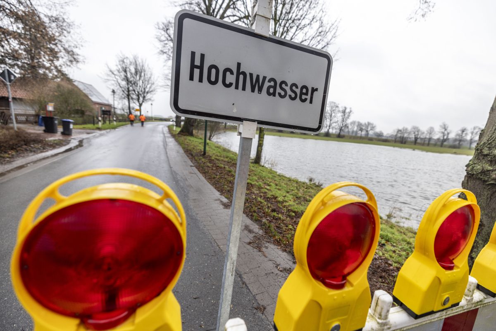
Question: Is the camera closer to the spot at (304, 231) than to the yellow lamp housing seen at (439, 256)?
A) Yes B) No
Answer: A

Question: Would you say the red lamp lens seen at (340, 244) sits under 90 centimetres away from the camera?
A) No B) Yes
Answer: B

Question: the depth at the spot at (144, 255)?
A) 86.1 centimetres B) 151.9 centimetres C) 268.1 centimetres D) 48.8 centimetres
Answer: D

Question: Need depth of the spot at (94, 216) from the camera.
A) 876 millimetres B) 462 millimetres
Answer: B

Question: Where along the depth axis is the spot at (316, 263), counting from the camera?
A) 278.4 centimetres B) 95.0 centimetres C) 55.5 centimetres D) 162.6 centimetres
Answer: C

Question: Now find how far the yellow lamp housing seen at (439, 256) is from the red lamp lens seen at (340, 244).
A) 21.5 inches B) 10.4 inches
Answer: B

